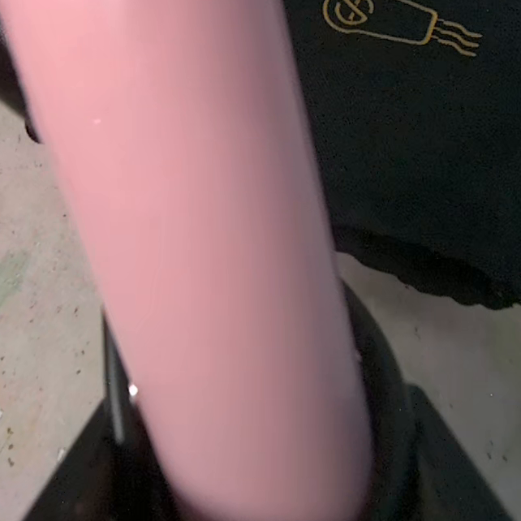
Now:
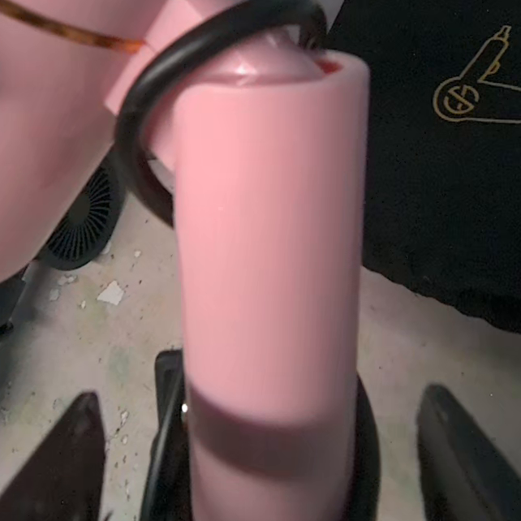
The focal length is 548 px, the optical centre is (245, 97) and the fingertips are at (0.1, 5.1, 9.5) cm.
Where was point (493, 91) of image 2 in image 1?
[390, 4]
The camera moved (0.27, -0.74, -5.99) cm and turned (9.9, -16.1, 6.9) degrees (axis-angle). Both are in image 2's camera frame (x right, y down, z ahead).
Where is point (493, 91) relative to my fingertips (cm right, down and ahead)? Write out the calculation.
Same point in image 1: (390, 4)
Lens distortion: small
Corrected for the turn = (390, 4) rotated by (-9.9, 16.1, -6.9) degrees = (560, 66)
Parallax in x = 560 − 493 = 67 px
Pixels from centre = 560 − 245 = 315 px
Depth = (focal length × move right − pixels from centre × move ahead) / parallax = (548 × 0.27 − 315 × (-5.99)) / 67 = (147.96 − (-1886.85)) / 67 = 2034.81 / 67 = 30.4 cm
Right of the camera = (x − centre x) × depth / focal length = (493 − 245) × 30.4 / 548 = 13.8 cm
Down from the camera = (y − centre y) × depth / focal length = (91 − 97) × 30.4 / 548 = -0.3 cm
Offset = (right, down, depth) − fingertips = (13.8, -0.3, 30.4) − (0.1, 5.1, 9.5) = (13.7, -5.4, 20.9) cm
Between the fingers? no
